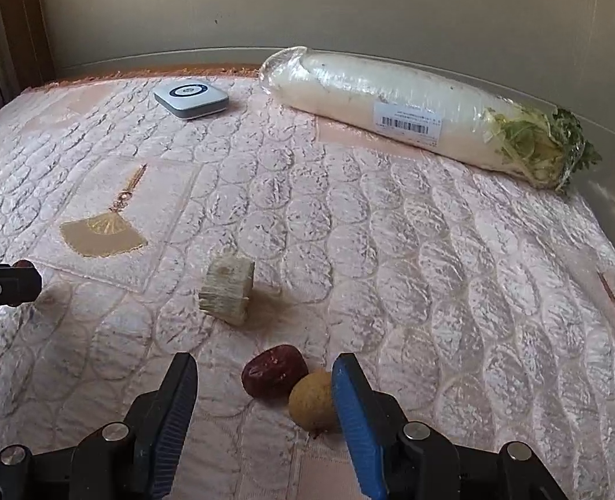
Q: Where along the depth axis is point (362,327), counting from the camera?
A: Point (362,327) sits about 6.8 inches away.
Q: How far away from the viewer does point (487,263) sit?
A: About 8.3 inches from the camera.
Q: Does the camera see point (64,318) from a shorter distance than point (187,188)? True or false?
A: True
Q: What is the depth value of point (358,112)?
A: Depth: 11.8 inches.
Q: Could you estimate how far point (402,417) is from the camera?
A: Point (402,417) sits about 3.2 inches away.
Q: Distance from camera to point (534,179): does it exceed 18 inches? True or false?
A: False
